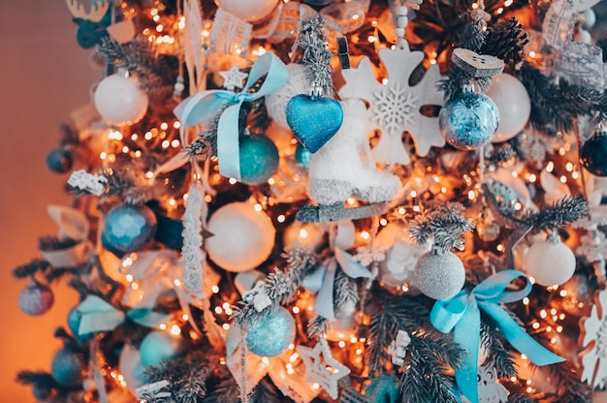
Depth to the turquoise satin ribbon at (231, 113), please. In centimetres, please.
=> 85.1
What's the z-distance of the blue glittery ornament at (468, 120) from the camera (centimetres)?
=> 83.4
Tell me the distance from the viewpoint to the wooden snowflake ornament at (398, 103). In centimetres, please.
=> 91.7
